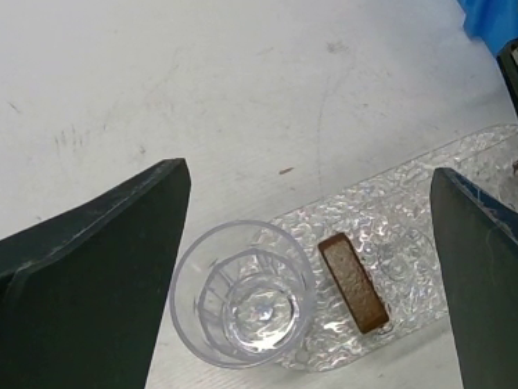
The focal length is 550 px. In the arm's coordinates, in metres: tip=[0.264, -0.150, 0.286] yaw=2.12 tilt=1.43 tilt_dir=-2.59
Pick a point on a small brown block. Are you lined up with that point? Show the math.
Small brown block: at (351, 277)
Where the gripper would land, going straight down: (330, 339)
Gap right in the picture ~ 0.013 m
Gap up in the picture ~ 0.020 m
Picture right, in the arm's axes = (cos(yaw), sin(yaw)) = (cos(2.12), sin(2.12)) = (-0.522, 0.853)
Picture up, in the arm's axes = (-sin(yaw), cos(yaw)) = (-0.853, -0.522)
Move = gap right * picture right + gap up * picture up = 0.013 * (-0.522, 0.853) + 0.020 * (-0.853, -0.522) = (-0.024, 0.001) m
Goal = tip + move = (0.264, -0.150) + (-0.024, 0.001) = (0.240, -0.149) m
Length of the move = sqrt((-0.024)**2 + 0.001**2) = 0.024 m
Lined up (within 0.02 m)? 0.024 >= 0.02, so no
